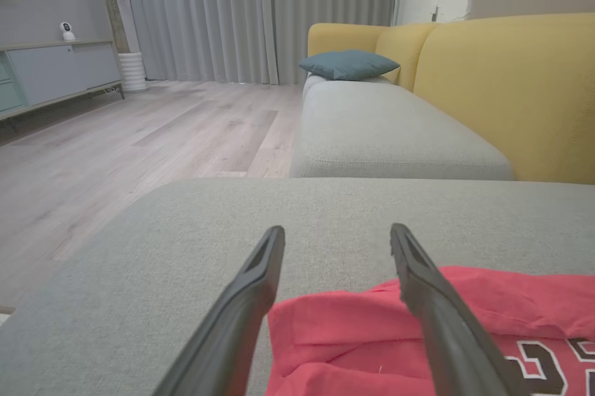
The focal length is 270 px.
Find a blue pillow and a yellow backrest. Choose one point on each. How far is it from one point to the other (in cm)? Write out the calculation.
Blue pillow: at (346, 64), depth ~ 157.2 cm
Yellow backrest: at (534, 93), depth ~ 65.9 cm
Difference in the image plane ~ 71.6 cm
Depth difference = 157.2 - 65.9 = 91.3 cm
Straight-line distance = sqrt(difference in the image plane**2 + depth difference**2) = sqrt(71.6**2 + 91.3**2) = 116.0 cm
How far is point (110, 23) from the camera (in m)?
2.475
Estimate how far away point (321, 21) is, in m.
3.174
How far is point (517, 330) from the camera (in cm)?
20.4
